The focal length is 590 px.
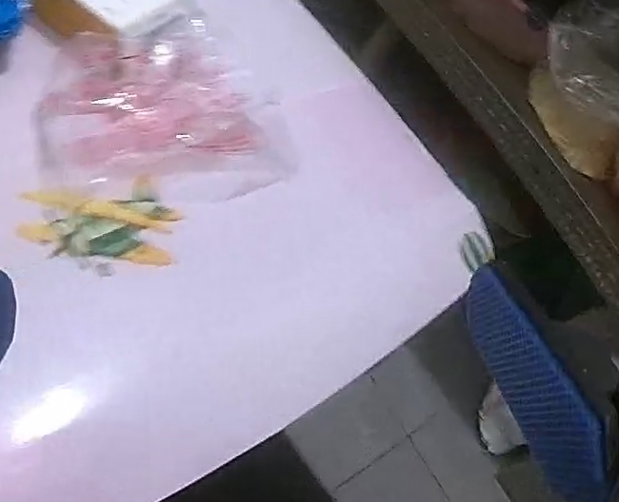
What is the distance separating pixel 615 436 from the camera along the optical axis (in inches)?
3.00

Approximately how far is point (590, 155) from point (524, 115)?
0.355ft

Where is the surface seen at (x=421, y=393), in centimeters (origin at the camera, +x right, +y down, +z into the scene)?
(17.9, 23.3, 91.1)

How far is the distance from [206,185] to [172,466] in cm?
13.6

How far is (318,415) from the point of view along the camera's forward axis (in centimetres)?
80.8

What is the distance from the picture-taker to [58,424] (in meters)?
0.191

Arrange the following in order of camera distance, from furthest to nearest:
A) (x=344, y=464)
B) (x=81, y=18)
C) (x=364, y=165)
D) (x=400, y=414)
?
(x=400, y=414) > (x=344, y=464) > (x=364, y=165) > (x=81, y=18)

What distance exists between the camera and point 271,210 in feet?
0.956

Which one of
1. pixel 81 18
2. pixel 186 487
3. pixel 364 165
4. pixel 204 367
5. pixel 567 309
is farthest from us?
pixel 567 309

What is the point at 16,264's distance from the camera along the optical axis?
0.211 m

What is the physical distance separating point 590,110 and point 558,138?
0.488 feet

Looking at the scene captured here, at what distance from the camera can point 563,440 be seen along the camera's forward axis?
83mm

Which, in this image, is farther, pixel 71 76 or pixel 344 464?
pixel 344 464

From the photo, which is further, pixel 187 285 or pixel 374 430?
pixel 374 430

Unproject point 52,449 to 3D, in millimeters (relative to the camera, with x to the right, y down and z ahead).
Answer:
(-87, 75, 186)

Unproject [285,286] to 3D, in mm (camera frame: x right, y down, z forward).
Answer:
(-11, 17, 273)

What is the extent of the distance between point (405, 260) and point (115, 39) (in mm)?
192

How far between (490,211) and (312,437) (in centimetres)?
50.4

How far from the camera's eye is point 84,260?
0.228 m

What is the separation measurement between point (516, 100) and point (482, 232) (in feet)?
1.494

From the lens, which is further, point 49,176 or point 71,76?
point 71,76

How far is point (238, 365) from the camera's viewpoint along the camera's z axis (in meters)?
0.240

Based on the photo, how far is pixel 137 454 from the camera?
0.201 meters
